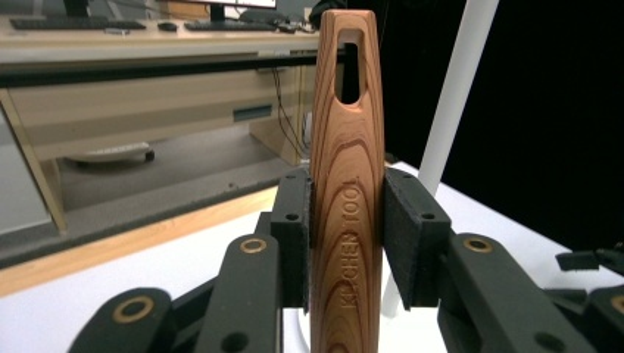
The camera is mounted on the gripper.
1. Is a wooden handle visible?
yes
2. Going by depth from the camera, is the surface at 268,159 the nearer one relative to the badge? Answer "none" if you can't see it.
none
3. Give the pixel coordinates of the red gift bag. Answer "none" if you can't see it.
none
